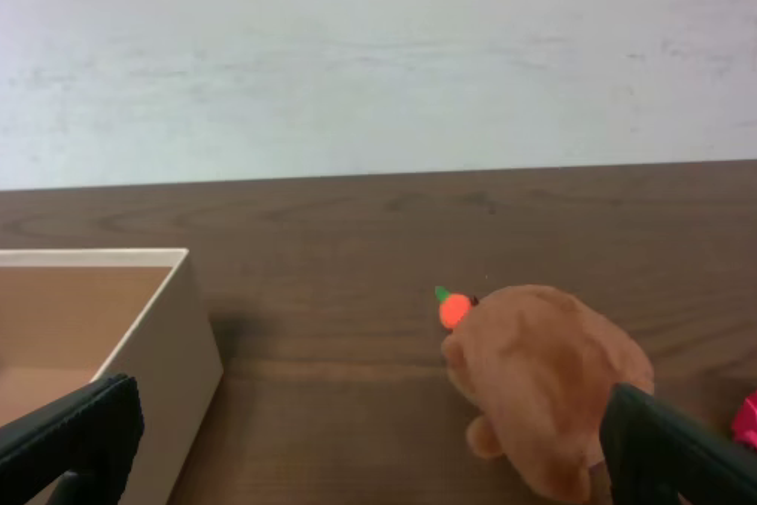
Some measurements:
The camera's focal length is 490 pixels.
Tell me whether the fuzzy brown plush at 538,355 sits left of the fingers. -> No
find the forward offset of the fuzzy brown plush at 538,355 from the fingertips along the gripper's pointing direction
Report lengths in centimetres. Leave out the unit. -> 11.8
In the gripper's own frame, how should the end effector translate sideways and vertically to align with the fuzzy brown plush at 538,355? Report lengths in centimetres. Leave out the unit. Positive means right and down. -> [8.3, 7.5]
